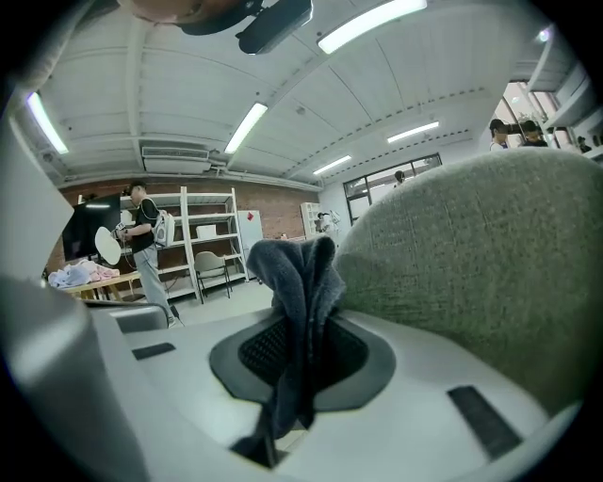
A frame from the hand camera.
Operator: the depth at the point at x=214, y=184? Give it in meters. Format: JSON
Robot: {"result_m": 3.06}
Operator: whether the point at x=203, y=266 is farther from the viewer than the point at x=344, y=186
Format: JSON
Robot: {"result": false}
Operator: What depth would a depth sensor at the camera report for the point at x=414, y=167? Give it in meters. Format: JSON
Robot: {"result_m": 3.54}
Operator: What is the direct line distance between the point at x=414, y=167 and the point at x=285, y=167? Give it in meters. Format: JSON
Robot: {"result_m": 4.03}
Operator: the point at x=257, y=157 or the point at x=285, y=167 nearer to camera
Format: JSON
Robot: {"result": "point at x=257, y=157"}
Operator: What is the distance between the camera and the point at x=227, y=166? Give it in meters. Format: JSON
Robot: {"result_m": 2.90}
